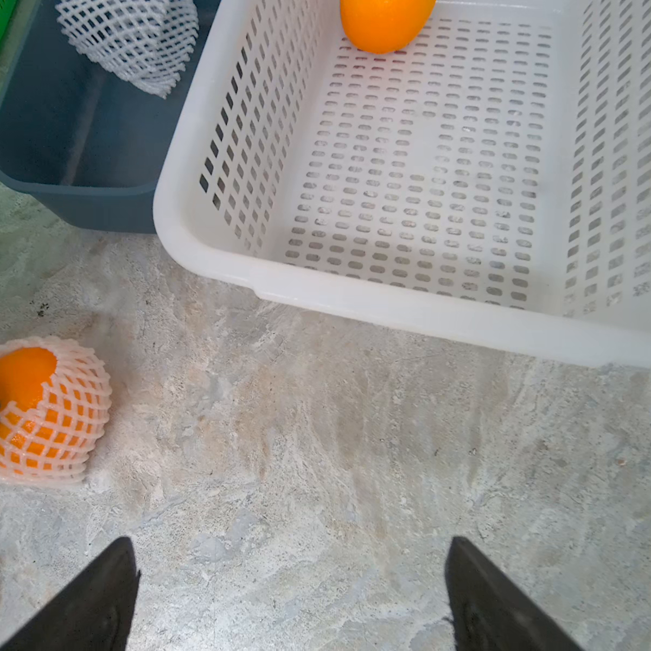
Question: You're trying to reach the orange at 383,25. Move left or right?
Answer: right

Question: gripper pushed 40 cm where it points... still short of the orange at 383,25? Reply YES or NO.
Answer: NO

Question: Before approaching the white basket at 549,166, how far must I move horizontally and vertically to be lined up (cm)?
Answer: right 19.2, up 7.7

